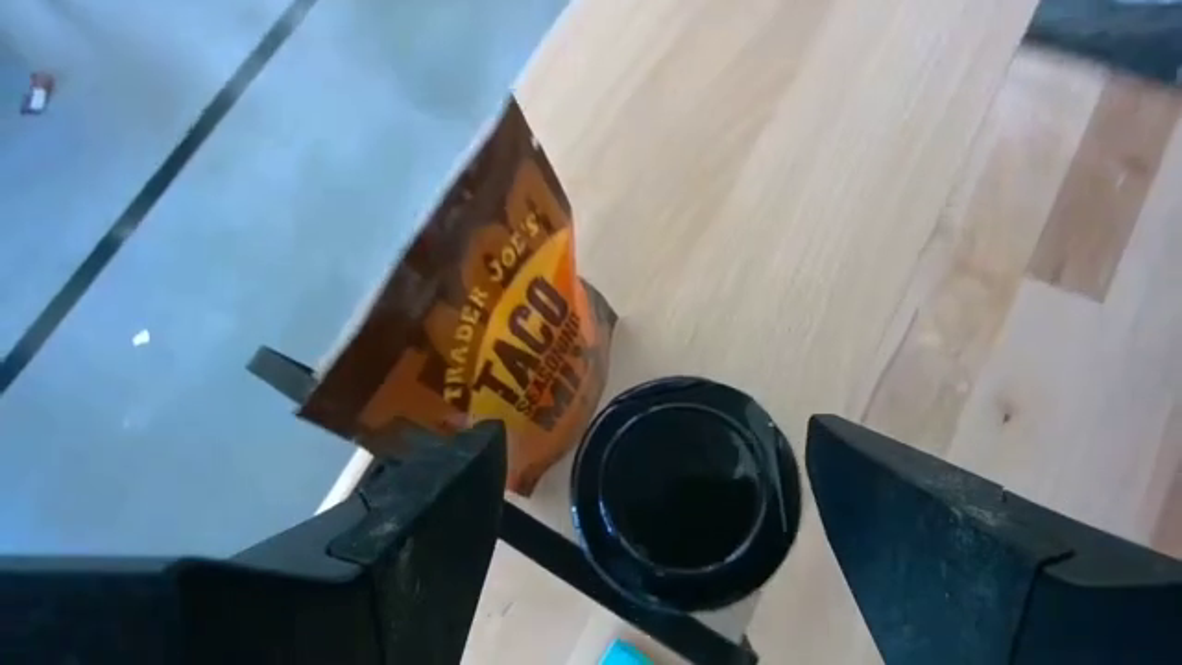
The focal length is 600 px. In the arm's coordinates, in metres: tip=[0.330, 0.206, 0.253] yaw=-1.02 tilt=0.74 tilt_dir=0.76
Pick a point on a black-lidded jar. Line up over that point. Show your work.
Black-lidded jar: pixel (684, 508)
Where the gripper would land: (653, 447)
Error right in the image ≈ 0.005 m
Error up in the image ≈ -0.011 m
Image right, in the arm's axes = (cos(yaw), sin(yaw)) = (cos(-1.02), sin(-1.02)) = (0.523, -0.852)
Image up, in the arm's axes = (-sin(yaw), cos(yaw)) = (0.852, 0.523)
Move = error right × image right + error up × image up = 0.005 × (0.523, -0.852) + (-0.011) × (0.852, 0.523) = (-0.007, -0.010) m
Target = tip + move = (0.330, 0.206) + (-0.007, -0.010) = (0.323, 0.196) m
Distance to move = √((-0.007)² + (-0.010)²) = 0.012 m
Lined up to begin with (within 0.02 m)? 0.012 < 0.02, so yes
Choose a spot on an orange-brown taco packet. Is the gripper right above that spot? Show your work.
Orange-brown taco packet: pixel (462, 324)
Where the gripper would land: (653, 447)
Error right in the image ≈ -0.042 m
Error up in the image ≈ 0.031 m
Image right, in the arm's axes = (cos(yaw), sin(yaw)) = (cos(-1.02), sin(-1.02)) = (0.523, -0.852)
Image up, in the arm's axes = (-sin(yaw), cos(yaw)) = (0.852, 0.523)
Move = error right × image right + error up × image up = -0.042 × (0.523, -0.852) + 0.031 × (0.852, 0.523) = (0.004, 0.052) m
Target = tip + move = (0.330, 0.206) + (0.004, 0.052) = (0.334, 0.258) m
Distance to move = √(0.004² + 0.052²) = 0.052 m
Lined up (within 0.02 m)? 0.052 ≥ 0.02, so no
